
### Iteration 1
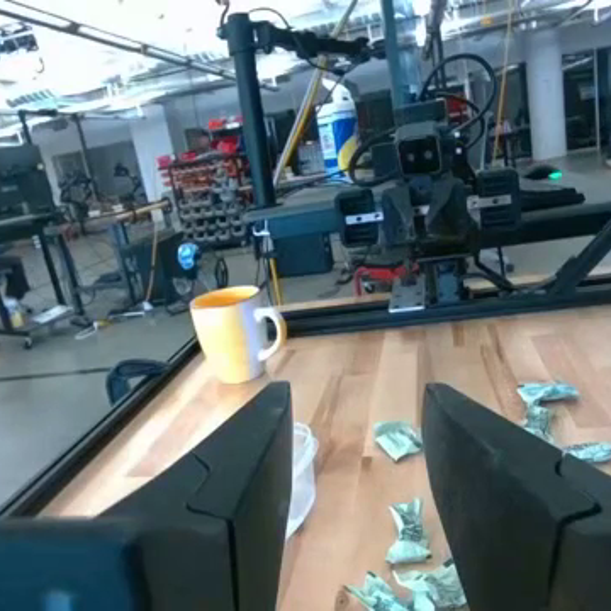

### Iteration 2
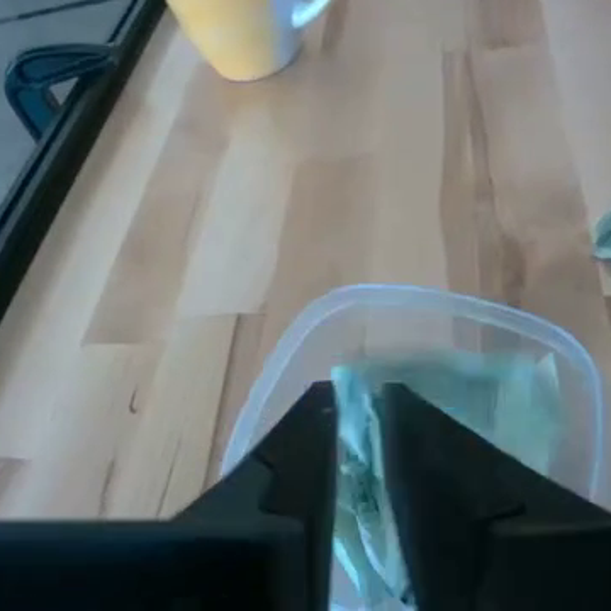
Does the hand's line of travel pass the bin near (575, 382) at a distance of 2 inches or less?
No.

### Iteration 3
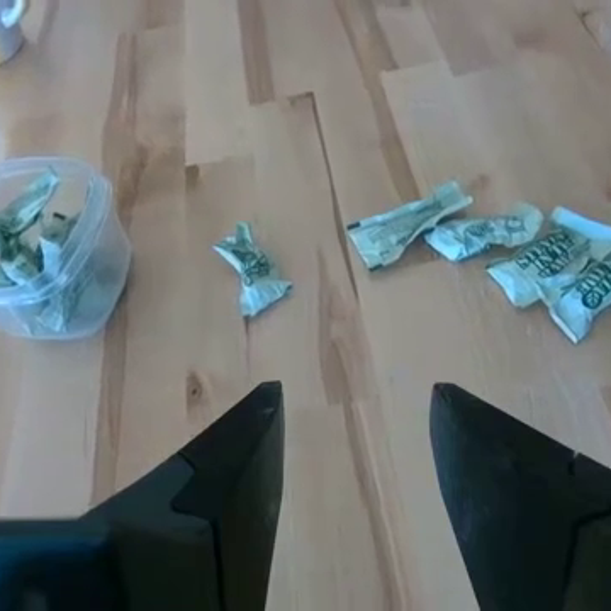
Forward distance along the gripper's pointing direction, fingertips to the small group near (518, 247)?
6.2 inches.
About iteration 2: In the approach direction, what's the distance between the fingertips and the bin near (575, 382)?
2.7 inches.
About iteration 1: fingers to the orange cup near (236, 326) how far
16.6 inches.
